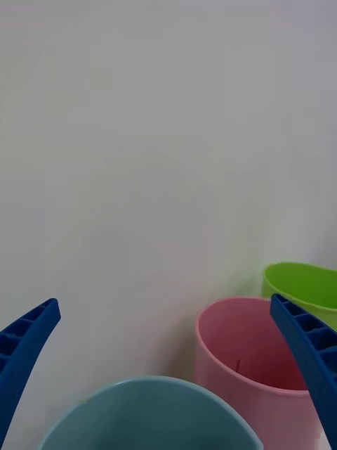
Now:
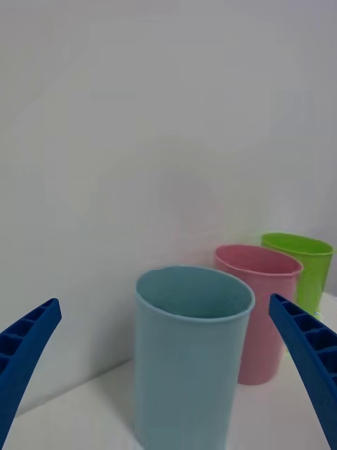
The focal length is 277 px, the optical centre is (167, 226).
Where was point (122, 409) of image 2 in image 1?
out of view
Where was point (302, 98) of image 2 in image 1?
[320, 73]
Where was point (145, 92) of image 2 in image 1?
[48, 44]
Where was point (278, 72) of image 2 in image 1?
[292, 29]
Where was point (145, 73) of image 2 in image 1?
out of view
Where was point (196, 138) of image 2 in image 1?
[163, 136]
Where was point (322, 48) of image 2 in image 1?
out of view
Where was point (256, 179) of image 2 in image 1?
[257, 193]
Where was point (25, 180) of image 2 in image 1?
out of view
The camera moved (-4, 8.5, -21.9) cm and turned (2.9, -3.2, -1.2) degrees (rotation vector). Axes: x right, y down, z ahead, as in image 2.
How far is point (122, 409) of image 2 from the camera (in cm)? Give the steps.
In image 1: out of view, so can't triangulate
Depth ≈ 44.0 cm
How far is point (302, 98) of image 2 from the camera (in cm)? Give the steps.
In image 1: (320, 73)
Lens distortion: small
Corrected for the turn = (320, 73) rotated by (-2.9, 3.2, 1.2) degrees = (340, 90)
Disparity in x = 340 − 302 = 38 px
Pixels from centre = 340 − 167 = 173 px
Depth = (focal length × move right − pixels from centre × move ahead) / disparity = (277 × (-4) − 173 × (-21.9)) / 38 = (-1108 − (-3788.7)) / 38 = 2680.7 / 38 = 70.5 cm
